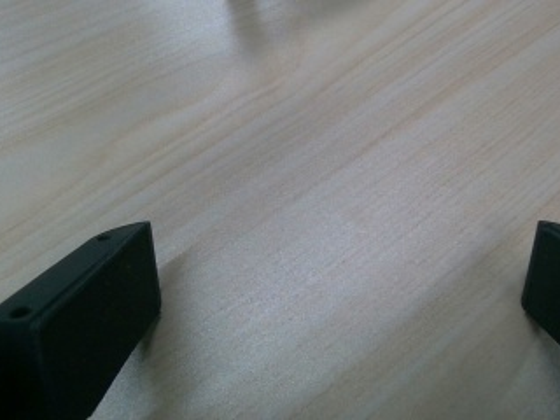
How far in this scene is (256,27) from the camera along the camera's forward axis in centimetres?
16.1

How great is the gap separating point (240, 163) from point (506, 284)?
0.088 meters

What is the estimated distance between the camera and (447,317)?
0.333 ft

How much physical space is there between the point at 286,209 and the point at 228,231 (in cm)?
1.9

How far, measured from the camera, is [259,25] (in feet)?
0.529

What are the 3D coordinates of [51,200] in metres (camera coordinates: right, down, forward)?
(-0.075, -0.003, 0.129)

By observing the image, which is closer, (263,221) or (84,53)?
(263,221)

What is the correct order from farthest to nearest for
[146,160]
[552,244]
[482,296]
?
[146,160]
[482,296]
[552,244]

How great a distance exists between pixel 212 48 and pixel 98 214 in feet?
0.262

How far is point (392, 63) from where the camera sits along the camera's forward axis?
0.144 meters

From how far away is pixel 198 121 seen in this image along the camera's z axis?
13.6cm

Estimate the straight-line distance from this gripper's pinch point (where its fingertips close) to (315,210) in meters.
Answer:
0.010

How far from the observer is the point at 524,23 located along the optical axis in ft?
0.494

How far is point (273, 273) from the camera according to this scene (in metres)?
0.111

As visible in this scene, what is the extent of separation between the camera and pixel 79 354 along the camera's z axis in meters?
0.066

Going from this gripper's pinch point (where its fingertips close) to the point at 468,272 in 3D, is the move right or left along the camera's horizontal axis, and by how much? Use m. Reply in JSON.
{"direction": "right", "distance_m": 0.037}

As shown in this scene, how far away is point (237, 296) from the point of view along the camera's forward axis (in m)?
0.108

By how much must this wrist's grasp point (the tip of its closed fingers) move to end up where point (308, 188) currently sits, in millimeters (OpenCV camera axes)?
(-7, -14, 8)

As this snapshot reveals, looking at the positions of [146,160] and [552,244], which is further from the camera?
[146,160]

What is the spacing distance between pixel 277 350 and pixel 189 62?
4.48 inches

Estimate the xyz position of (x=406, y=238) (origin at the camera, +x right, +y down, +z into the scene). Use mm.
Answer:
(38, 9, 111)

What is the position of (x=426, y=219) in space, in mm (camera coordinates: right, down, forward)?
(45, 3, 114)

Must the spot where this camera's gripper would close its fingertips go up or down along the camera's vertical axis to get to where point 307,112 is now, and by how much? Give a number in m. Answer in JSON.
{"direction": "up", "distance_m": 0.042}

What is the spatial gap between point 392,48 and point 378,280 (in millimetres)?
96

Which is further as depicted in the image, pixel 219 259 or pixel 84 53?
pixel 84 53

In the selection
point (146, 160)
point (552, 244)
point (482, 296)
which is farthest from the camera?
point (146, 160)

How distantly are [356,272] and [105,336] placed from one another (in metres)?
0.065
